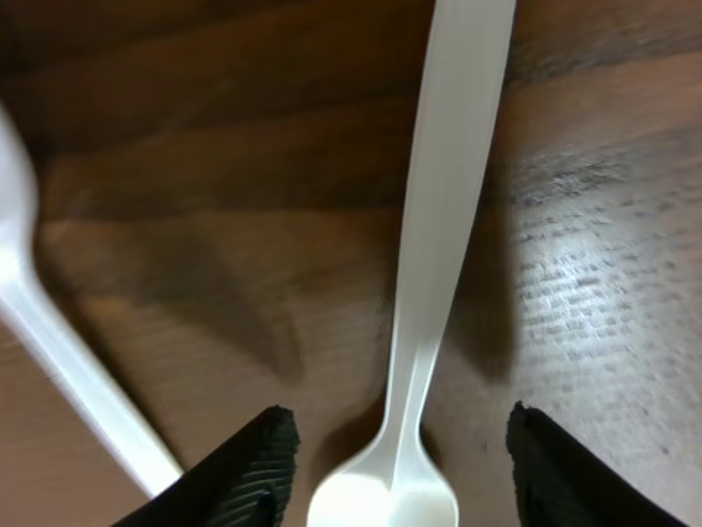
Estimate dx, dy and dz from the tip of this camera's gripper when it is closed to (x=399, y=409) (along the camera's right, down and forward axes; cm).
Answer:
(0.2, -0.3, 0.5)

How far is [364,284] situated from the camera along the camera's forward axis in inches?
3.52

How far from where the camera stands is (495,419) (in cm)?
10.6

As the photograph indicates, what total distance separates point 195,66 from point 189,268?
0.122ft

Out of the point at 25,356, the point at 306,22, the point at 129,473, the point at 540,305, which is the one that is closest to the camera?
the point at 306,22

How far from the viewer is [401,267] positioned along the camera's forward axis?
0.09m

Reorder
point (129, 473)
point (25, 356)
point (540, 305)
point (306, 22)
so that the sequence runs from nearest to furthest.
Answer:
1. point (306, 22)
2. point (540, 305)
3. point (25, 356)
4. point (129, 473)

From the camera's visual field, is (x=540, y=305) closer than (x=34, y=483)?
Yes

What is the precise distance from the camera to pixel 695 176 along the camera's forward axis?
7.0 cm

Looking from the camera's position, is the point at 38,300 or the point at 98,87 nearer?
the point at 98,87

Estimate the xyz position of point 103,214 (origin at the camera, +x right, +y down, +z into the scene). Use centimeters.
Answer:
(-4.4, -0.9, 8.8)

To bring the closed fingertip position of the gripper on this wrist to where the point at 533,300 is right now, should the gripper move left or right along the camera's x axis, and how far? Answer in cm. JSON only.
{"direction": "right", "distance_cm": 2.6}

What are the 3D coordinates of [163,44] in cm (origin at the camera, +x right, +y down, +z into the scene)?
(-2.7, -3.1, 7.1)

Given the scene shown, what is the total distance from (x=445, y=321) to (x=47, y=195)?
0.07 metres

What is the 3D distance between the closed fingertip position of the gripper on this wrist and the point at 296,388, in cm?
2.5

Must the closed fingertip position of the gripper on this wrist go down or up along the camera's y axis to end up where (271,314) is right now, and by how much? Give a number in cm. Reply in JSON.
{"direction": "up", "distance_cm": 2.4}

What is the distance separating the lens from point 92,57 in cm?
7.3

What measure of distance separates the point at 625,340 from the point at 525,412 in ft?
0.08

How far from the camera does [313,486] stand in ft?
0.42

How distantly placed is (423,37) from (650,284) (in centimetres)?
5.9

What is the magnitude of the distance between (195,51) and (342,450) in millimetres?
92

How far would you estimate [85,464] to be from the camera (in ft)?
0.44

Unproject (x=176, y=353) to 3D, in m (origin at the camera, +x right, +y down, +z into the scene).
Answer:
(-0.037, 0.019, 0.106)

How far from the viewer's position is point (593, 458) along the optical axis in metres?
0.07

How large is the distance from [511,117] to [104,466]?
0.13 meters

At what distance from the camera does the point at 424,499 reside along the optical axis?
11.2 centimetres

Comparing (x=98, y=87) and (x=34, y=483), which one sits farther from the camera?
(x=34, y=483)
